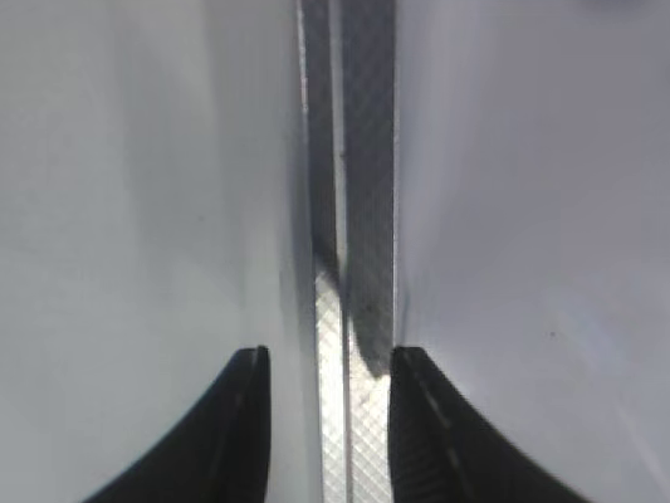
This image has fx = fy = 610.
Prompt: Guess how far point column 377, row 483 is from the lens. [meters] No need to be exact. Answer in a sentence.
Response: Point column 377, row 483 has a depth from the camera of 0.16 m.

Prompt: Distance of point column 563, row 136 from the lens? [meters] No need to be exact. Answer in a sentence.
Response: From where the picture was taken, point column 563, row 136 is about 0.12 m away.

Prompt: Distance of point column 311, row 88 from the lens? [meters] No need to be exact. Answer in a sentence.
Response: Looking through the camera, point column 311, row 88 is about 0.12 m away.

Prompt: I need the actual distance from point column 563, row 136 to point column 104, row 331, not the on-screen one. [meters] No need to be exact. Answer in a sentence.
Response: A string stretched from point column 563, row 136 to point column 104, row 331 would measure 0.11 m.

Prompt: Length of the straight line joining point column 489, row 96 and point column 307, row 249? [meters] No need to be exact. Answer in a sentence.
Response: Point column 489, row 96 and point column 307, row 249 sit about 0.05 m from each other.

Prompt: Is point column 489, row 96 less than 0.2 m from the camera? Yes or no?
Response: Yes

Prompt: Range to point column 148, row 352? [meters] No need to be exact. Answer in a sentence.
Response: The depth of point column 148, row 352 is 0.15 m.

